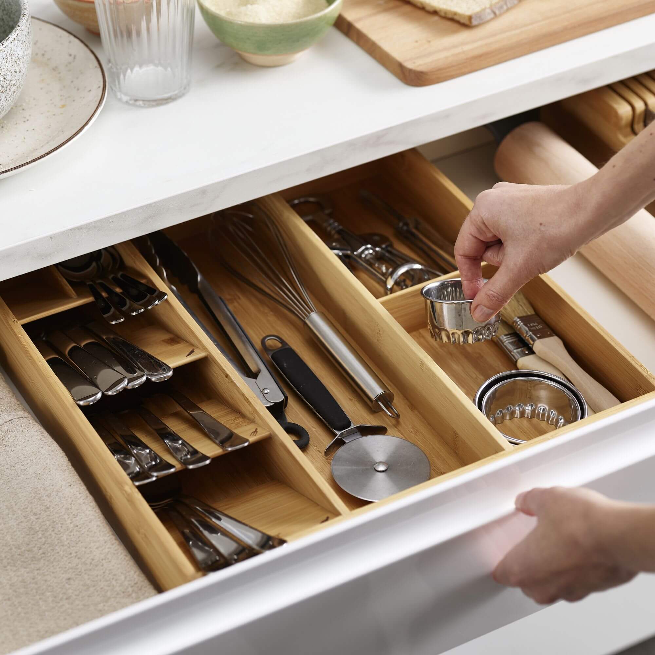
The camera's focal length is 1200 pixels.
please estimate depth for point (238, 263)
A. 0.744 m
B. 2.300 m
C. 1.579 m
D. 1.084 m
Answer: D
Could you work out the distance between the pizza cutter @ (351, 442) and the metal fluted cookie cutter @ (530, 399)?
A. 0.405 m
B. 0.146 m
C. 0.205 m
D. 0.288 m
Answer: B
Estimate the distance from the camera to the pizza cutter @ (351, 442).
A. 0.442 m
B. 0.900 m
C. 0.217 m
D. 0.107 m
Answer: B
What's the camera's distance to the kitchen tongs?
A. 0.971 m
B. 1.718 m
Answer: A
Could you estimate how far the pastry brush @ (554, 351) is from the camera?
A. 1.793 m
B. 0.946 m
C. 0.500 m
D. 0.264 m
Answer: B
